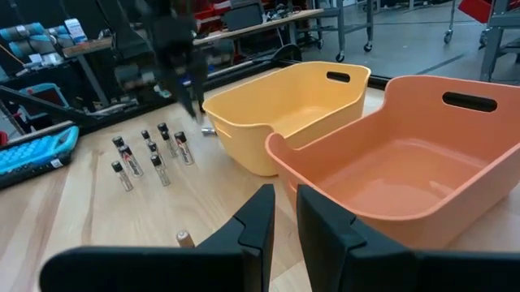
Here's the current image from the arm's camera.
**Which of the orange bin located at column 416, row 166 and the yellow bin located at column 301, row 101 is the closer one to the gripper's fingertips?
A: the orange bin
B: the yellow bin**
A

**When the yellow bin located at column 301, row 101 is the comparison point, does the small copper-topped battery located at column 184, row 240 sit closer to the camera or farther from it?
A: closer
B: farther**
A

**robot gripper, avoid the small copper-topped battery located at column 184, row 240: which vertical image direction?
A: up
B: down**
A

